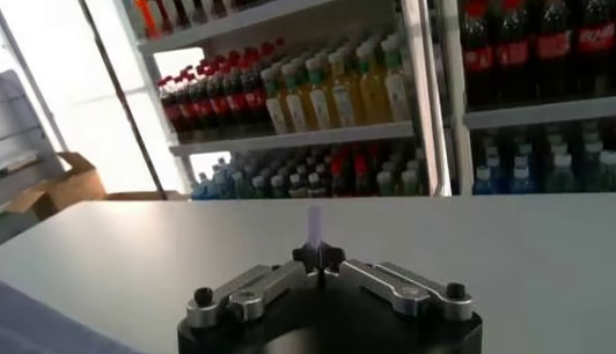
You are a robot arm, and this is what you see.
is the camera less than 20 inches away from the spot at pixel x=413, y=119 no
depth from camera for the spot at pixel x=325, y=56 Its depth is about 41.0 inches.
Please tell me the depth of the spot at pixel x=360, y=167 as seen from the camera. Estimated at 42.4 inches.
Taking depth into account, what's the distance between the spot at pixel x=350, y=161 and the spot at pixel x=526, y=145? I'd say 18.3 inches.
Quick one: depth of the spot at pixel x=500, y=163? Around 38.8 inches.
